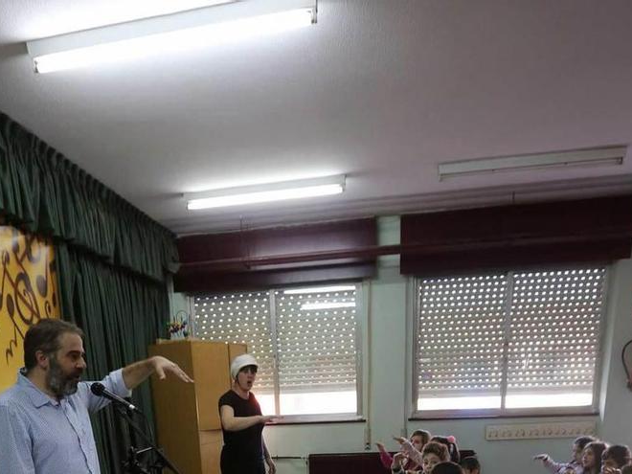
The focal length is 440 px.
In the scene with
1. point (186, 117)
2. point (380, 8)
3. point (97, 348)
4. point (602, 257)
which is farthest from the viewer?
point (602, 257)

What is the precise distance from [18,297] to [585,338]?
4.82m

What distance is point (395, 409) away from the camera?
4379 millimetres

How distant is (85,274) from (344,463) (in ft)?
9.78

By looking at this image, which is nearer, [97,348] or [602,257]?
[97,348]

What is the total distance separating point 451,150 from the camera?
300cm

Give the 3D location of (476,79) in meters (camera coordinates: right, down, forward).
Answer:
(0.76, -0.75, 2.16)

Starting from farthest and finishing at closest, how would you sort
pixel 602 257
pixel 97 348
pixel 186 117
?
pixel 602 257 > pixel 97 348 > pixel 186 117

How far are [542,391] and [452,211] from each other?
6.69 feet

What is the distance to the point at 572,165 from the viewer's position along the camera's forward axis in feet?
10.8

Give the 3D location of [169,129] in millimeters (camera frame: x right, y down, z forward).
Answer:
(-817, -595, 2360)

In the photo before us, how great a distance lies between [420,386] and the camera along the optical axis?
4.57 meters

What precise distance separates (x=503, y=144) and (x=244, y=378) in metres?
2.25

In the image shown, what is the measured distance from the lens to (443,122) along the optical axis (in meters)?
2.58

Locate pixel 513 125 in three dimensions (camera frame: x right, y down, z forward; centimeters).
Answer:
(116, -66, 270)

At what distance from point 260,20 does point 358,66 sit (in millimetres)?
558

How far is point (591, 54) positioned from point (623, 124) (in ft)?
3.23

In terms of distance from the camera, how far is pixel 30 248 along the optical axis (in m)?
2.30

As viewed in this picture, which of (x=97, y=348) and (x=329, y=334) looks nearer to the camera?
(x=97, y=348)

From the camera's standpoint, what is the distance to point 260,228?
4.34 metres

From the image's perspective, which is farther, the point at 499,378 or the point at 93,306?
the point at 499,378

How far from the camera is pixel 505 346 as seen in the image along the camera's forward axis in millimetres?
4524

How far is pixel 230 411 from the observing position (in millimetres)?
2591
